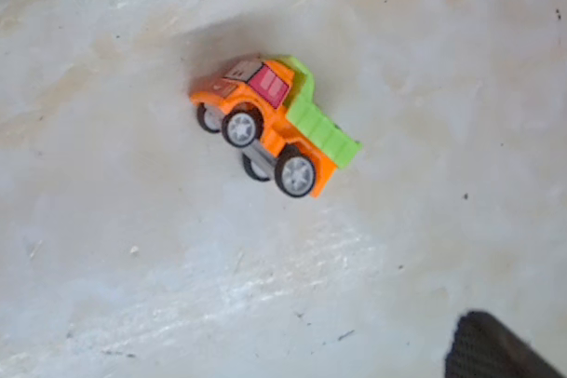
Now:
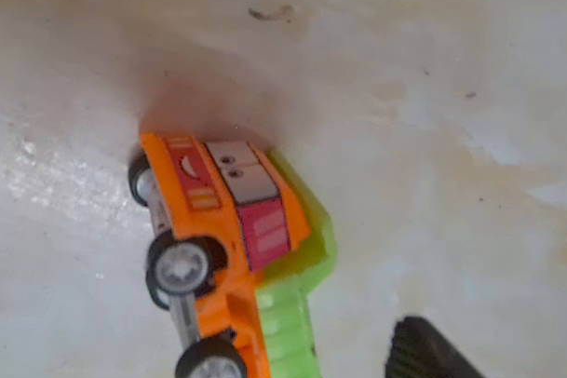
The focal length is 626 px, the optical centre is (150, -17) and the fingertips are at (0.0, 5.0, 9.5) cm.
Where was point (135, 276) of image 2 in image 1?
[240, 173]
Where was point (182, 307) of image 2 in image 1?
[254, 150]
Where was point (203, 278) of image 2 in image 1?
[256, 128]
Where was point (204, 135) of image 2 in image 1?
[221, 73]
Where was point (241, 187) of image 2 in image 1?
[244, 74]
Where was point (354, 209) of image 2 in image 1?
[324, 55]
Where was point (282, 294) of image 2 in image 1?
[300, 109]
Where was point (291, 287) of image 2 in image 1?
[302, 102]
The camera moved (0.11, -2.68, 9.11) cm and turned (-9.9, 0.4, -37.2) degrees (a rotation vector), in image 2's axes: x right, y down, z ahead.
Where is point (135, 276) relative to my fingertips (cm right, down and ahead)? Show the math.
Match in image 1: (240, 173)
Lens distortion: small
With the camera's turn undone = (240, 173) rotated by (9.9, -0.4, 37.2) degrees = (138, 80)
Shift in y = 80 - 276 = -196 px
Pixels from centre = 80 - (-17) = 97 px
Depth = (focal length × move down - pixels from centre × move ahead) / shift = (626 × (-2.68) - 97 × 9.11) / (-196) = (-1677.68 - 883.67) / (-196) = -2561.35 / (-196) = 13.1 cm
Right of the camera ≈ -0.3 cm
Down from the camera ≈ 5.8 cm
From the fingertips = (right, down, depth) - fingertips = (-0.3, 5.8, 13.1) - (0.0, 5.0, 9.5) = (-0.3, 0.8, 3.6) cm
Is that point where the fingertips would close? no
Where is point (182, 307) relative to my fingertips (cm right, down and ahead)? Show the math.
Match in image 1: (254, 150)
Lens distortion: small
With the camera's turn undone = (254, 150) rotated by (9.9, -0.4, 37.2) degrees = (162, 71)
Shift in y = 71 - 307 = -236 px
Pixels from centre = 71 - (-17) = 88 px
Depth = (focal length × move down - pixels from centre × move ahead) / shift = (626 × (-2.68) - 88 × 9.11) / (-236) = (-1677.68 - 801.68) / (-236) = -2479.36 / (-236) = 10.5 cm
Right of the camera ≈ 0.5 cm
Down from the camera ≈ 5.1 cm
From the fingertips = (right, down, depth) - fingertips = (0.5, 5.1, 10.5) - (0.0, 5.0, 9.5) = (0.5, 0.1, 1.0) cm
Is that point where the fingertips would close? maybe
